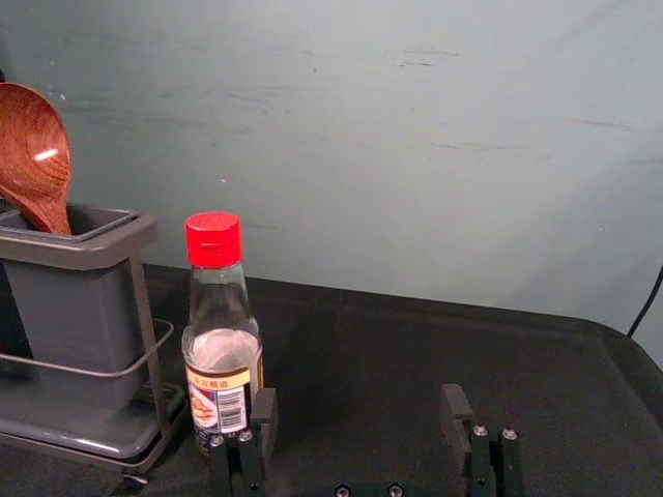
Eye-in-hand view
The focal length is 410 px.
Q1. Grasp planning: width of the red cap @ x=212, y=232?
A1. 0.028 m

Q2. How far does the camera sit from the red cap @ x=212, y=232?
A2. 0.209 m

